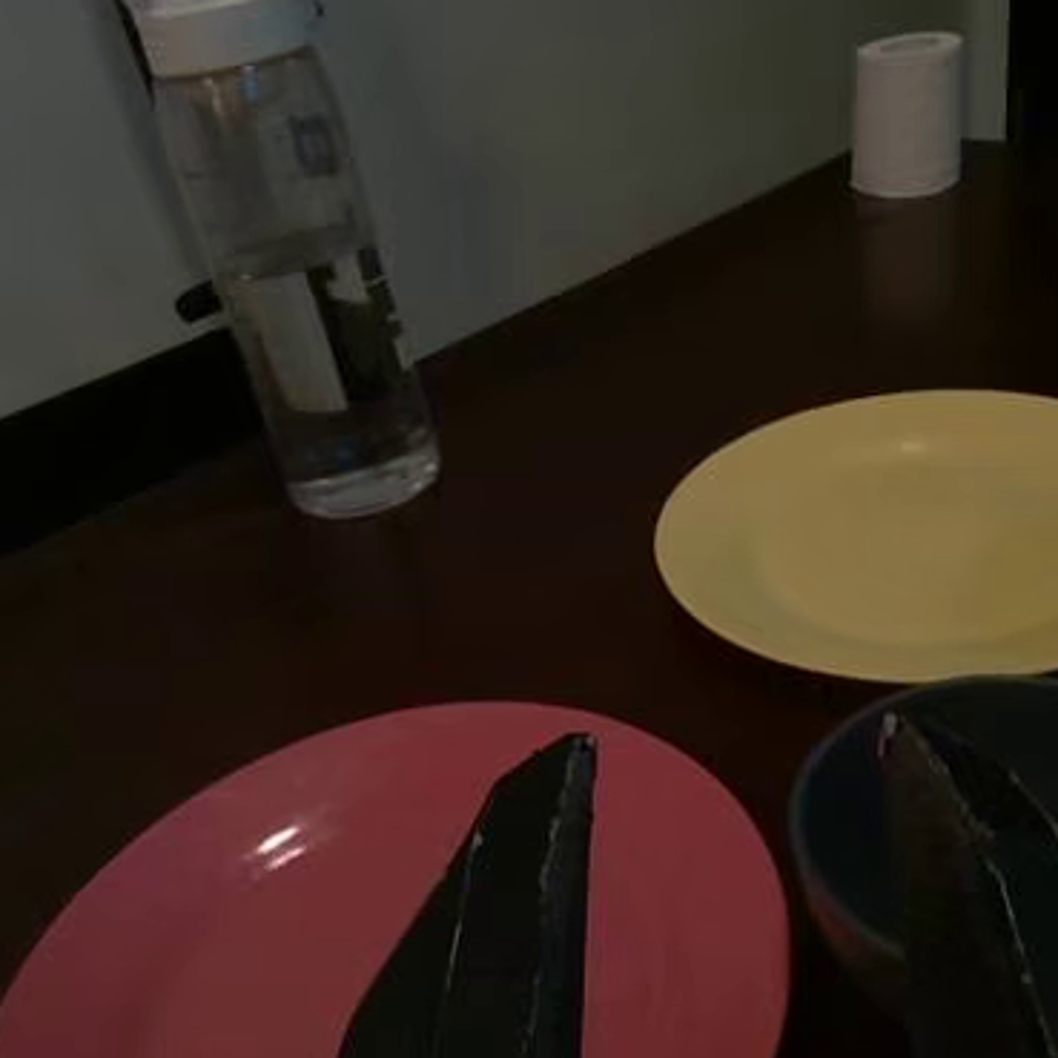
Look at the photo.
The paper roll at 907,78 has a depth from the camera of 76.5 centimetres.
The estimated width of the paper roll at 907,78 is 7.1 centimetres.
